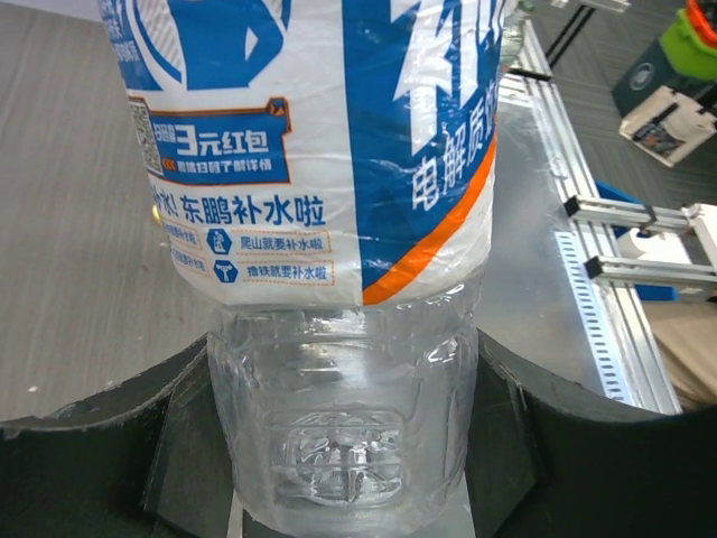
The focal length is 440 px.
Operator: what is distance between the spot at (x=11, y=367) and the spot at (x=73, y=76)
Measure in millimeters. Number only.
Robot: 380
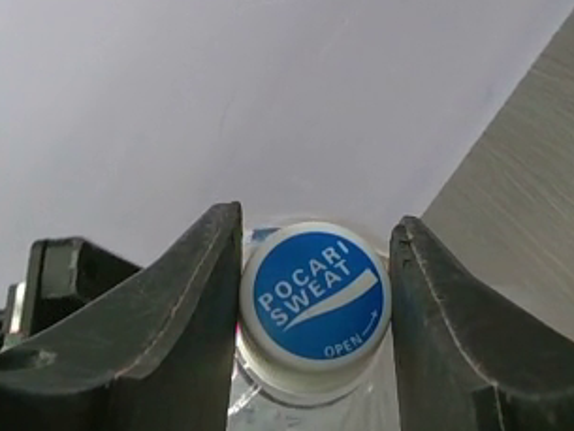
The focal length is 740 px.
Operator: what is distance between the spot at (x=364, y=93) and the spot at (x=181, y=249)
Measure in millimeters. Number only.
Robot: 693
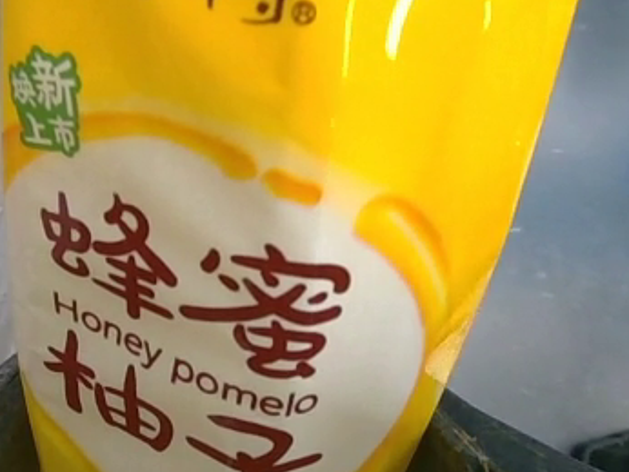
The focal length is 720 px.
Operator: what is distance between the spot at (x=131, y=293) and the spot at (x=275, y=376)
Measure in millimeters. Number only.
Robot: 19
